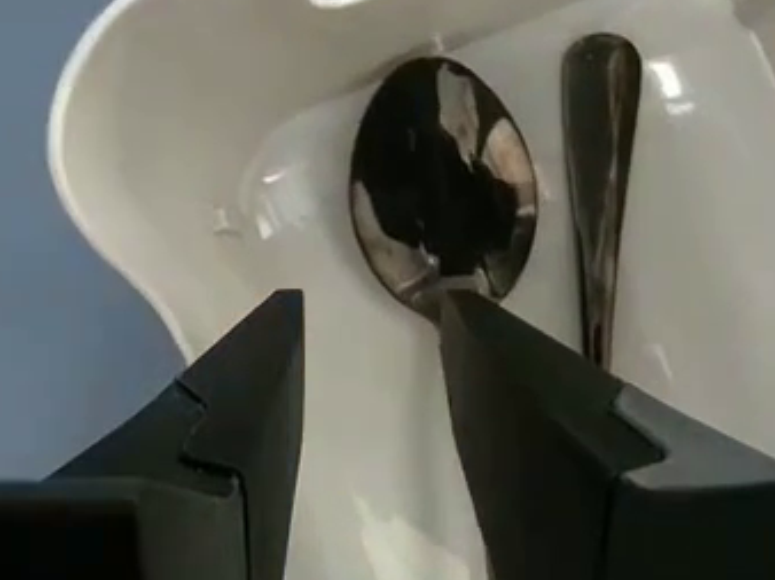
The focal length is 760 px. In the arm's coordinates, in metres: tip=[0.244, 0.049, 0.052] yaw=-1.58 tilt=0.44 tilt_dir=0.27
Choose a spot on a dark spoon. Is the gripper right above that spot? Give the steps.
Dark spoon: pixel (443, 207)
Spot straight below the gripper: (401, 311)
Offset right in the image: about 0.009 m
Offset up in the image: about 0.022 m
Image right, in the arm's axes = (cos(yaw), sin(yaw)) = (cos(-1.58), sin(-1.58)) = (-0.009, -1.000)
Image up, in the arm's axes = (-sin(yaw), cos(yaw)) = (1.000, -0.009)
Move = offset right * image right + offset up * image up = 0.009 * (-0.009, -1.000) + 0.022 * (1.000, -0.009) = (0.022, -0.009) m
Target = tip + move = (0.244, 0.049) + (0.022, -0.009) = (0.266, 0.040) m
Length of the move = sqrt(0.022^2 + (-0.009)^2) = 0.024 m
Lined up (within 0.02 m)? 0.024 >= 0.02, so no
